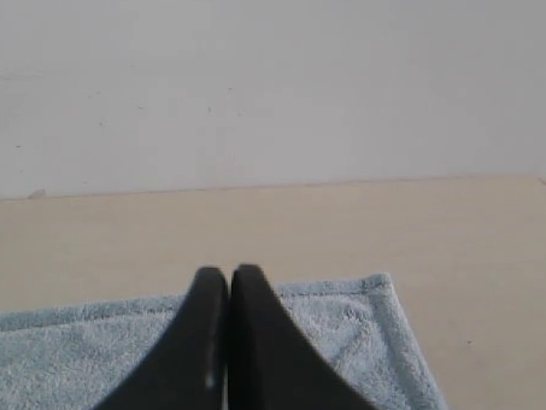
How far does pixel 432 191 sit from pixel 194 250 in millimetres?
294

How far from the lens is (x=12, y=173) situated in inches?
27.80

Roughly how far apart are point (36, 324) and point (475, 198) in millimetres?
479

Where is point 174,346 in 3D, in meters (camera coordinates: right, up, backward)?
(-0.014, -0.020, -0.086)

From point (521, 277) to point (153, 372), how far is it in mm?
523

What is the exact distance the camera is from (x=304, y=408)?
0.239ft

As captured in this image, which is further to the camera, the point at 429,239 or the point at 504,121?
the point at 504,121

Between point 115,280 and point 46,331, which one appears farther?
point 115,280

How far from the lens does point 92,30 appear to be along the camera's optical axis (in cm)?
63.0

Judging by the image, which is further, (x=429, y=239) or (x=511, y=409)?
(x=429, y=239)

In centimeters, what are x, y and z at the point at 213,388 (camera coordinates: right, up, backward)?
(-0.8, -2.3, -7.8)

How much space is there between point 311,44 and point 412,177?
212mm

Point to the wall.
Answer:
[235,30]

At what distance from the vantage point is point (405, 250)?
589mm

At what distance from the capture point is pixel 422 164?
28.84 inches

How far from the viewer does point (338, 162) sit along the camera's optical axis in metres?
0.726

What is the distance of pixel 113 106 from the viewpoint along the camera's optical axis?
2.212ft

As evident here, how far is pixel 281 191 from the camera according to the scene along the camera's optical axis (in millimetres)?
716
